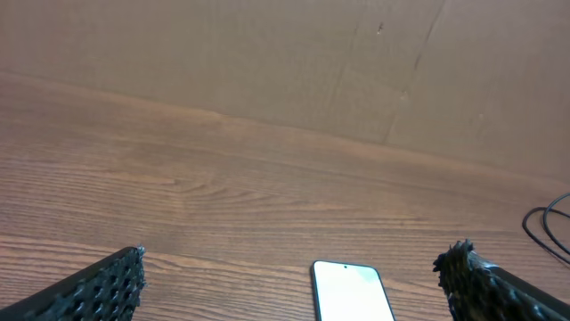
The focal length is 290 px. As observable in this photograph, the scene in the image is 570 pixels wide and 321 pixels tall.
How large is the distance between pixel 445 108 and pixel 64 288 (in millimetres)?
717

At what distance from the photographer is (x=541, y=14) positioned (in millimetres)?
554

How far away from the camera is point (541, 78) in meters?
0.614

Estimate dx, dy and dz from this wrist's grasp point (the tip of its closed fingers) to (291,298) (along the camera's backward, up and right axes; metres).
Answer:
(-0.182, -0.098, 0.007)

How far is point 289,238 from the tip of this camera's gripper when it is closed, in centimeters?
25.7

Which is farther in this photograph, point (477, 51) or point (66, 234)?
point (477, 51)

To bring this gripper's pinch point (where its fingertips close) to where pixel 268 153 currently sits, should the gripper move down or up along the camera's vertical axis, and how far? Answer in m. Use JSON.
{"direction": "up", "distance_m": 0.047}

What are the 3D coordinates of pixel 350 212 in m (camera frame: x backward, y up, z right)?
(-0.416, -0.074, 0.093)

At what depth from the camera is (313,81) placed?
23.33 inches

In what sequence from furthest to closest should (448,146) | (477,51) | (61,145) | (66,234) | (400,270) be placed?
(448,146)
(477,51)
(61,145)
(400,270)
(66,234)

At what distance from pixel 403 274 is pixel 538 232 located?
331mm

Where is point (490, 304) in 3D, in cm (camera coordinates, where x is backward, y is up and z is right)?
(-7.2, -3.6, 5.1)

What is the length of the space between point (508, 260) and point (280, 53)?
504 millimetres

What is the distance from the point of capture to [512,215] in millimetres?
520

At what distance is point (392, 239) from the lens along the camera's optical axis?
1.268 ft

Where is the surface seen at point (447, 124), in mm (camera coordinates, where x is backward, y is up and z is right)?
(-657, 84, 370)

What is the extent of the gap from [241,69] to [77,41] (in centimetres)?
30.4

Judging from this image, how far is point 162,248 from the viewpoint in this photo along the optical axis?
294 millimetres

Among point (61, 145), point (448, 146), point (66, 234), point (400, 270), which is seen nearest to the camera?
point (66, 234)

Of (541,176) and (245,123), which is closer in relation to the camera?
(245,123)

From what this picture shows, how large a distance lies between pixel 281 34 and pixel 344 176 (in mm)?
292

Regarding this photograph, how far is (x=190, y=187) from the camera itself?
1.258 ft

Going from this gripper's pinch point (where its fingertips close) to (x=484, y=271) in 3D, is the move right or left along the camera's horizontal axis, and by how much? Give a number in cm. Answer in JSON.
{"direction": "right", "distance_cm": 5.4}

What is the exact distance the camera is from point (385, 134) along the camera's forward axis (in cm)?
66.0

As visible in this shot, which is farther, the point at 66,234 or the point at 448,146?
the point at 448,146

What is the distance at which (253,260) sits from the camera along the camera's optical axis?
0.306m

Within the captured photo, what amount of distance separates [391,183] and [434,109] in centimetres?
24.1
